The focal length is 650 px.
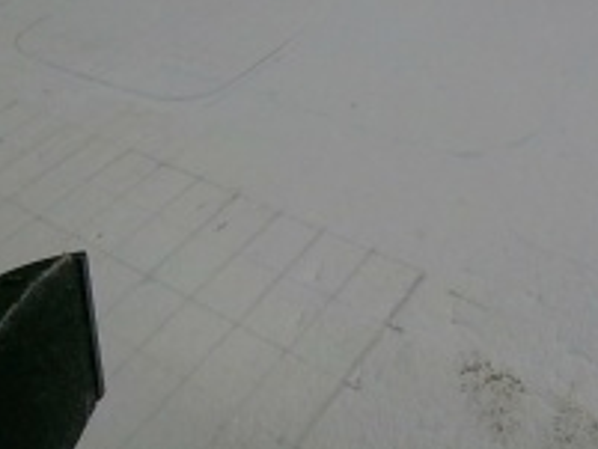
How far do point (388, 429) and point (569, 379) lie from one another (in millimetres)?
52

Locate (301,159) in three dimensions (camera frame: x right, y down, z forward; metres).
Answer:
(0.001, -0.025, 0.257)

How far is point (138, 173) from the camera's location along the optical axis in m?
0.258

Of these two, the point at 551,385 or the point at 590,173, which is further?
the point at 590,173

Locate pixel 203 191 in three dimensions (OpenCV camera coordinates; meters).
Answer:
(-0.036, -0.012, 0.246)

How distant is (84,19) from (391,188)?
0.738 ft

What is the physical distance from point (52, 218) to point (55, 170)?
0.099 ft

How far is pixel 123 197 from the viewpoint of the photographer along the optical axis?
0.816 ft

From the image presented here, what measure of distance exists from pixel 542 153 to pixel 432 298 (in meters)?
0.086

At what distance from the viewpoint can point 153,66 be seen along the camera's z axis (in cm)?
32.2

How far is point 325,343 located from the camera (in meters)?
0.190

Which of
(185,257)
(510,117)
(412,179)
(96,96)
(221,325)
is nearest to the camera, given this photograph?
(221,325)

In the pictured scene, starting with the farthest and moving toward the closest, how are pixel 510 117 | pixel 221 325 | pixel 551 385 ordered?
pixel 510 117 > pixel 221 325 > pixel 551 385

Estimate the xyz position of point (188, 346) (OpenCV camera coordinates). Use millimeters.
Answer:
(-33, 37, 193)

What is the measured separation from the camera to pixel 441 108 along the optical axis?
0.274 meters

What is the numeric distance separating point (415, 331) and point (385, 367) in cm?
1.6

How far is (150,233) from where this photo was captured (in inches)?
9.14

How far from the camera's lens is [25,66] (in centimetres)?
33.4

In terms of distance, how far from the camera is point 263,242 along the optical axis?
0.224 meters

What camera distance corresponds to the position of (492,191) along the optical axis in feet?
0.763

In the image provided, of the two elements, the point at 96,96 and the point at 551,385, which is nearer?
the point at 551,385

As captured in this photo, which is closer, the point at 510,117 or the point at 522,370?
the point at 522,370

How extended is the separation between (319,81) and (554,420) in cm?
18.5
